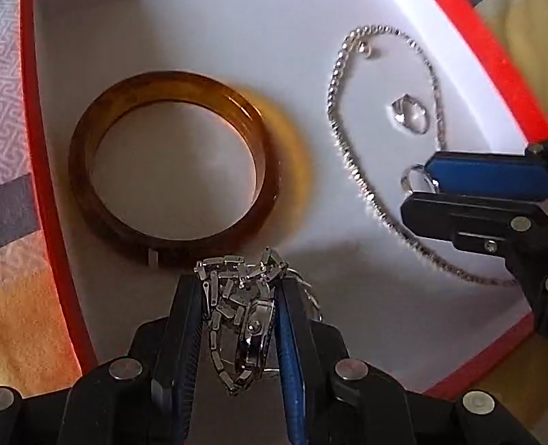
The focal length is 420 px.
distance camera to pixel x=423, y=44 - 21.1 cm
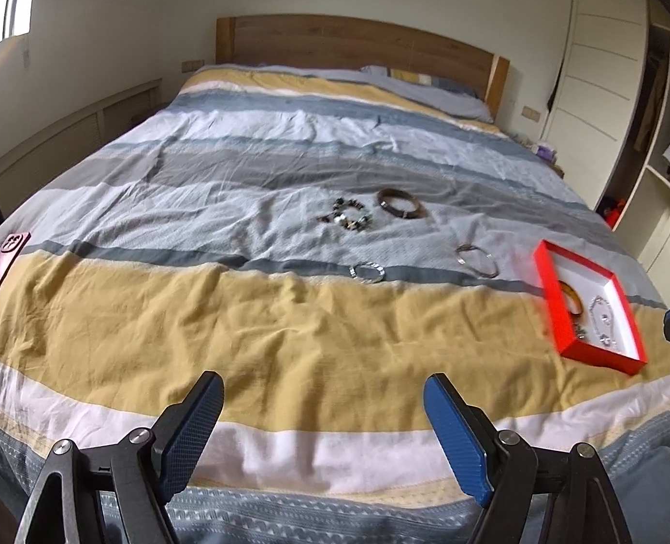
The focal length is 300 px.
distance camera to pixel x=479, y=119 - 137.9 cm
